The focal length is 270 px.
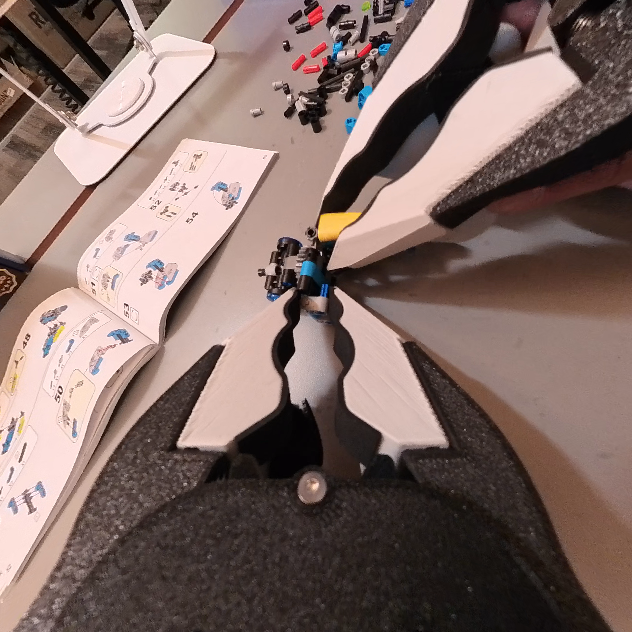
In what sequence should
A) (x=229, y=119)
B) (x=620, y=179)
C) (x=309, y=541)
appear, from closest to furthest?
(x=309, y=541)
(x=620, y=179)
(x=229, y=119)

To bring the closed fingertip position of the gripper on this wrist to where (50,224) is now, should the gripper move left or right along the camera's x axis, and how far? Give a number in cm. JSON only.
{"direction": "left", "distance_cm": 30.9}

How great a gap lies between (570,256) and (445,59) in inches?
4.42

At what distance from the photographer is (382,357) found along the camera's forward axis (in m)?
0.088

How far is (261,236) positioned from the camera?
0.203 metres

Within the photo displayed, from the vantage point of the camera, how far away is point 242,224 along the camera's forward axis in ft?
0.700

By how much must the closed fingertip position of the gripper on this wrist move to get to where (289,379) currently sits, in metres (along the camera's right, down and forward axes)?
(-0.016, 0.053, 0.007)

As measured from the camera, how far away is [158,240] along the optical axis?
224 mm

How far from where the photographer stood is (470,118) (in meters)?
0.078

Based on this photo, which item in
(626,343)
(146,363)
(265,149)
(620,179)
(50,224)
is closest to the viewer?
(620,179)

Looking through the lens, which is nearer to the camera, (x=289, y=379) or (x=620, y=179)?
(x=620, y=179)

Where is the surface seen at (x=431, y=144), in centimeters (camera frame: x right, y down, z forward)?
(3.8, -5.7, 8.7)

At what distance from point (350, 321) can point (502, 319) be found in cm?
8.6

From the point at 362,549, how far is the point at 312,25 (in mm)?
403

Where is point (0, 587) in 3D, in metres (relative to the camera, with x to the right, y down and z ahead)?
(-0.205, 0.176, 0.172)

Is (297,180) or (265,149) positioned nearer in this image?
(297,180)

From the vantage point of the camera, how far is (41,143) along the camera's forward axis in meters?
2.112

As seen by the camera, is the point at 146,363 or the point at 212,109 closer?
the point at 146,363

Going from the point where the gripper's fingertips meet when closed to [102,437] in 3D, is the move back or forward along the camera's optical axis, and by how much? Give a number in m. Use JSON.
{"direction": "forward", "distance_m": 0.037}

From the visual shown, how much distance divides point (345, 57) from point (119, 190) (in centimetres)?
26.0

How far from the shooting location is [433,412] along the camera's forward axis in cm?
7.1

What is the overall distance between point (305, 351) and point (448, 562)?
4.91 inches

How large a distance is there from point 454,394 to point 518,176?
2.35 inches

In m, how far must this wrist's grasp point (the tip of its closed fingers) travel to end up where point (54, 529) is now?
0.236

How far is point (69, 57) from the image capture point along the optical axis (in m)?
2.334

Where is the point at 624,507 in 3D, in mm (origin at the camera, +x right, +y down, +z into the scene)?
(118, 74, 102)

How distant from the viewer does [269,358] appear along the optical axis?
0.088m
